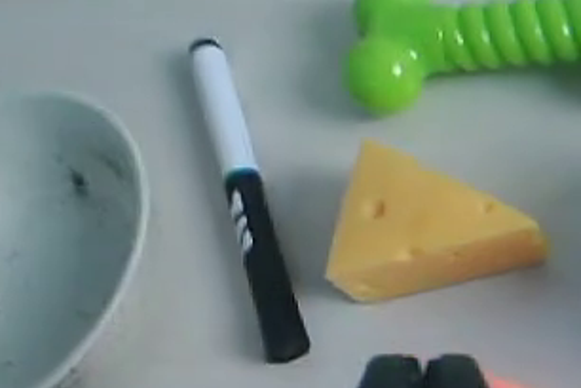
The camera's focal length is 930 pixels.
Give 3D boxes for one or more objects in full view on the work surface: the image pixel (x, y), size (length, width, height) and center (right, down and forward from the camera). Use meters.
- yellow cheese wedge: [405, 227], [0.065, 0.049, 0.034], [0.053, 0.017, 0.316] m

